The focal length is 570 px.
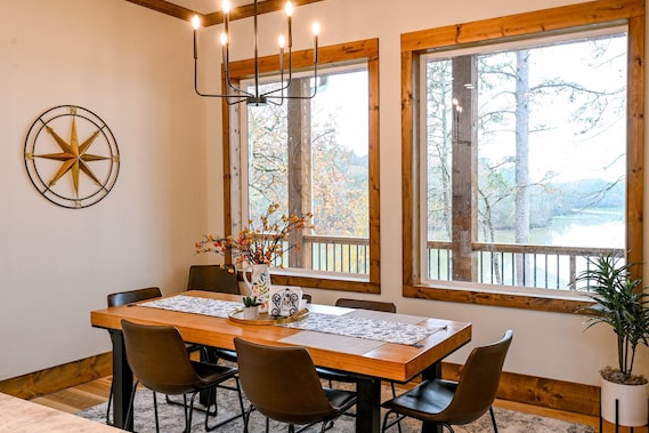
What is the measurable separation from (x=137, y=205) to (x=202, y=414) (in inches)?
75.1

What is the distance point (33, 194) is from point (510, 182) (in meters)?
3.30

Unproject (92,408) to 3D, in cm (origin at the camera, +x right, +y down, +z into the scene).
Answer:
(-152, 126, 378)

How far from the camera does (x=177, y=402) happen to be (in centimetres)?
378

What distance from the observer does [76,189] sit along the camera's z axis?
168 inches

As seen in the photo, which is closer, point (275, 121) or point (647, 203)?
point (647, 203)

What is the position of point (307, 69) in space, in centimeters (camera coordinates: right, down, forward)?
(-14, -122, 474)

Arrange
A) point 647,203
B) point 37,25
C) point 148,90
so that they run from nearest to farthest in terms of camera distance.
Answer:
point 647,203 → point 37,25 → point 148,90

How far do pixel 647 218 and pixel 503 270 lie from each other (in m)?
0.97

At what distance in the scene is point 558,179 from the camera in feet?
12.3

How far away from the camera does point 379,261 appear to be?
435cm

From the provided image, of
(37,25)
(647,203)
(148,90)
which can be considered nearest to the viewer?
(647,203)

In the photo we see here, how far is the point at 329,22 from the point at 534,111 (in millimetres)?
1763

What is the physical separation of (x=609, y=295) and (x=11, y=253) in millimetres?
3763

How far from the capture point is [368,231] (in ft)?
14.7

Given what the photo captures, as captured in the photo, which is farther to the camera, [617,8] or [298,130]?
[298,130]

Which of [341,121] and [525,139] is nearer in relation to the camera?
[525,139]

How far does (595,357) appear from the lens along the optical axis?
11.6ft

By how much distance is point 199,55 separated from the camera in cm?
530

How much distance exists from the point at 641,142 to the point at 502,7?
4.14 ft

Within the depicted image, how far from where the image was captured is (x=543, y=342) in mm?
3716

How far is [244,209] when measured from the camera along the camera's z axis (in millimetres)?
5233

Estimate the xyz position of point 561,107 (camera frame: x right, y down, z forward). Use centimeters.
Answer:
(155, -71, 371)
